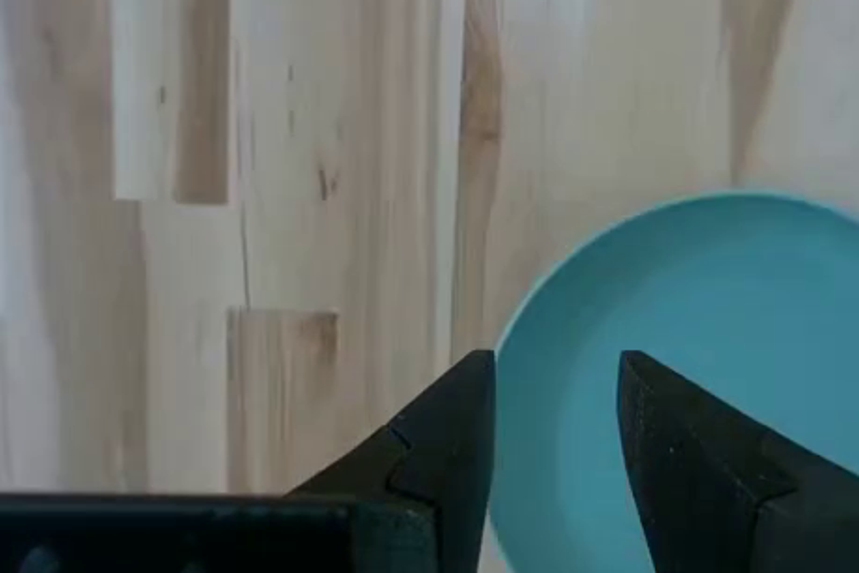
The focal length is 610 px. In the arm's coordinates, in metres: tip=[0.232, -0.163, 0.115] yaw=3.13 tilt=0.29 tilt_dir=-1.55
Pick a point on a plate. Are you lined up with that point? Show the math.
Plate: pixel (740, 283)
Going straight down, the gripper lands at: (541, 305)
Error right in the picture ~ 0.076 m
Error up in the picture ~ 0.008 m
Picture right, in the arm's axes = (cos(yaw), sin(yaw)) = (cos(3.13), sin(3.13)) = (-1.000, 0.012)
Picture up, in the arm's axes = (-sin(yaw), cos(yaw)) = (-0.012, -1.000)
Move = error right * picture right + error up * picture up = 0.076 * (-1.000, 0.012) + 0.008 * (-0.012, -1.000) = (-0.076, -0.007) m
New position = tip + move = (0.232, -0.163) + (-0.076, -0.007) = (0.156, -0.170) m
Length of the move = sqrt((-0.076)**2 + (-0.007)**2) = 0.076 m
Lined up (within 0.02 m)? 0.076 >= 0.02, so no
